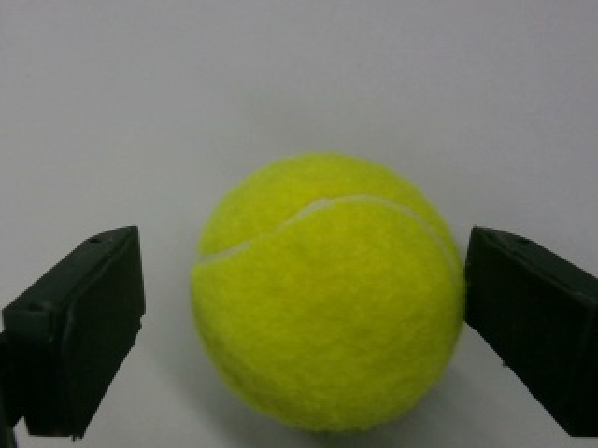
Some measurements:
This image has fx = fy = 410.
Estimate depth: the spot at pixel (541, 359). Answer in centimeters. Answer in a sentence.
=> The depth is 7.6cm.
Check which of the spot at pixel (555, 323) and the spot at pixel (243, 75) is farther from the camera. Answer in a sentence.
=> The spot at pixel (243, 75) lies farther out.
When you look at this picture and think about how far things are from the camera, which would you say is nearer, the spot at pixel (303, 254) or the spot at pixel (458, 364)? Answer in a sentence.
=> The spot at pixel (303, 254) is in front.
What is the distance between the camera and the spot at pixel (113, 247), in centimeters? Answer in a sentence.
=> It's roughly 8.1cm from the lens.
